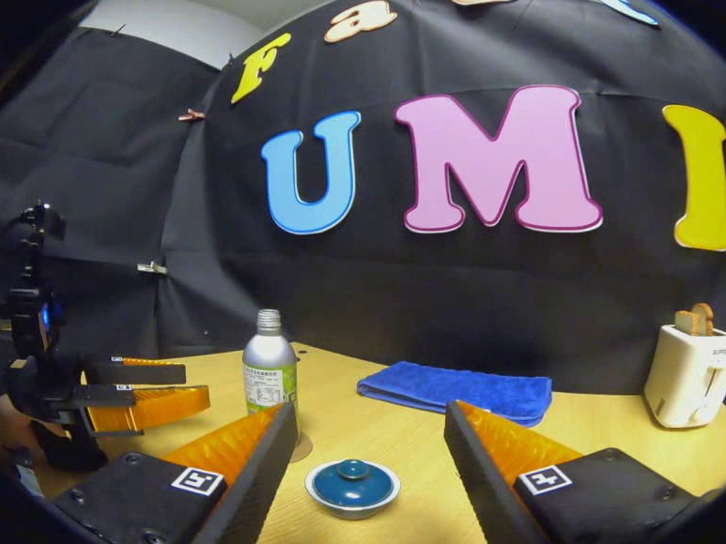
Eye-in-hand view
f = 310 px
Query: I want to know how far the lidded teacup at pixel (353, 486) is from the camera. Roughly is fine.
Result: ~186 mm
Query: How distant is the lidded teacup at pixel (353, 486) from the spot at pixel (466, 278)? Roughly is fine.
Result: ~453 mm
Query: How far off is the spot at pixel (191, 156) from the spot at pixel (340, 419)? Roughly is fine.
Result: ~1298 mm
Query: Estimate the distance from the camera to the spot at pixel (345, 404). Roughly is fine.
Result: ~478 mm
